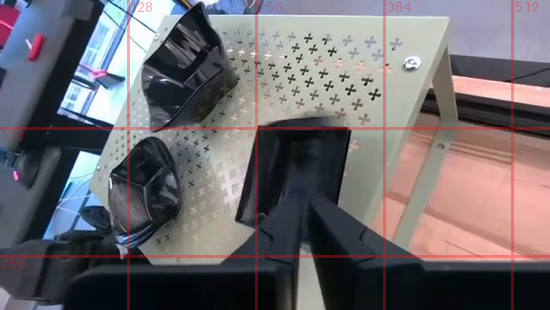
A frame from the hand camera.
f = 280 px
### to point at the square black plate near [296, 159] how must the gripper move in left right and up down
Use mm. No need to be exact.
Left: 2mm and up: 1mm

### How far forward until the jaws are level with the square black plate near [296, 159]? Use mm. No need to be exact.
46mm

